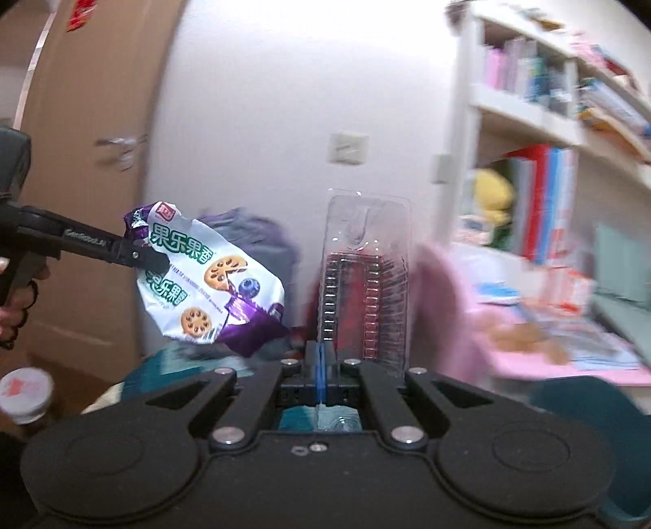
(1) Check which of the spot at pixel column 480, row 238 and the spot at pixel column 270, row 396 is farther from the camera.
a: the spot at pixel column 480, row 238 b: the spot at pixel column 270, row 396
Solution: a
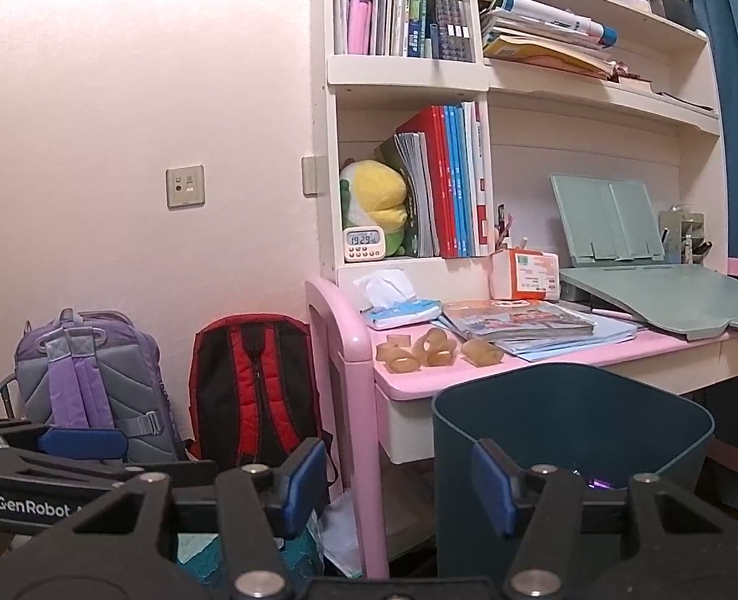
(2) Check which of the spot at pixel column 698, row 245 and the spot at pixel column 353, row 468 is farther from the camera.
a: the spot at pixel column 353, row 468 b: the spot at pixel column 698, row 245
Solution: b
